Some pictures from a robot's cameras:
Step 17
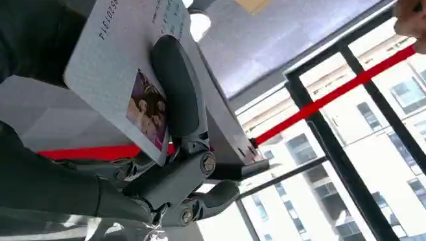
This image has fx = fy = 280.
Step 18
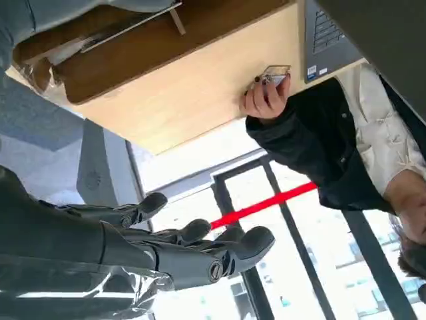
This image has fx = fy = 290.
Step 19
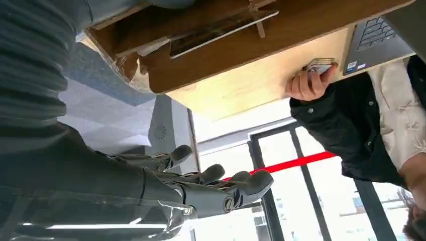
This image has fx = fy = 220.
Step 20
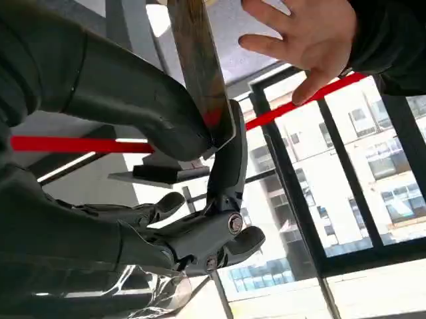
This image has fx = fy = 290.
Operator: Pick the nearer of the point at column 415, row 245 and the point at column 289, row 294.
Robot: The point at column 415, row 245
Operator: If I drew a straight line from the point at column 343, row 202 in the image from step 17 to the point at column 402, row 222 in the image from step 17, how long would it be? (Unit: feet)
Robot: 1.7 ft
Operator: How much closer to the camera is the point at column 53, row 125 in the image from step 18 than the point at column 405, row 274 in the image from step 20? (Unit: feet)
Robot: 4.3 ft
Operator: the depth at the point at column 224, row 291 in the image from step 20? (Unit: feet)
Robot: 12.3 ft
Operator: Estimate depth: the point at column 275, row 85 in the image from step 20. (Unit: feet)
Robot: 11.3 ft
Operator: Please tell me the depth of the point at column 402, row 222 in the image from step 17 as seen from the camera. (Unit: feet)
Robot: 9.3 ft
